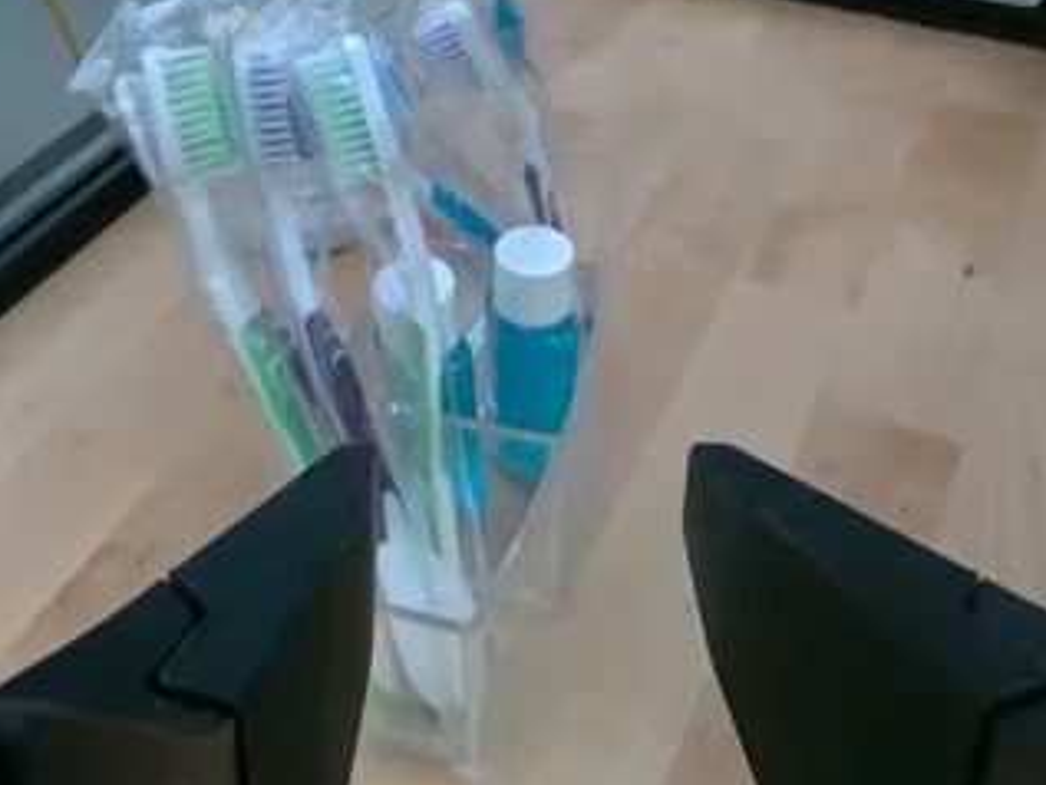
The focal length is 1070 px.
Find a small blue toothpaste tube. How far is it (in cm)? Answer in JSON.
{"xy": [532, 252], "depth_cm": 29.6}
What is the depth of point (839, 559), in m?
0.078
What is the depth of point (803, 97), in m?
0.513
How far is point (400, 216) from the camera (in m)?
0.237
